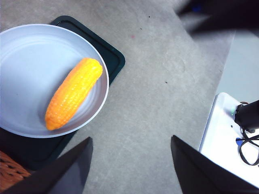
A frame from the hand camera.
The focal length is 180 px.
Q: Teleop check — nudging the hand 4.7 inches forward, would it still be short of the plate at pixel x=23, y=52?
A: yes
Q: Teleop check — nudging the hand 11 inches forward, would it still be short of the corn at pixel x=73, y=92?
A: no
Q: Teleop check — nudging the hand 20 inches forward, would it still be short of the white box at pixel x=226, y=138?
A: no
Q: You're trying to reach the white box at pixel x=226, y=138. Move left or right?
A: right
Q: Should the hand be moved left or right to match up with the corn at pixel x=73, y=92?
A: left
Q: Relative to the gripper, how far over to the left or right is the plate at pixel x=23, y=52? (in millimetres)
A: 192 left
